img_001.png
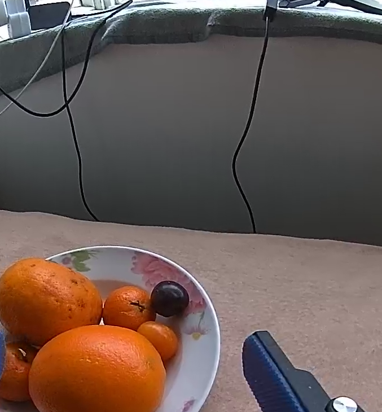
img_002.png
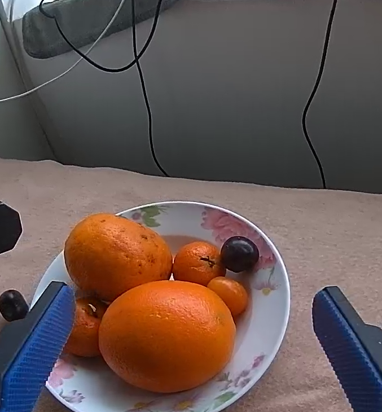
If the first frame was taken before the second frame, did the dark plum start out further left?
yes
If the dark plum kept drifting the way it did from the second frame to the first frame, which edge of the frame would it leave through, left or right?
left
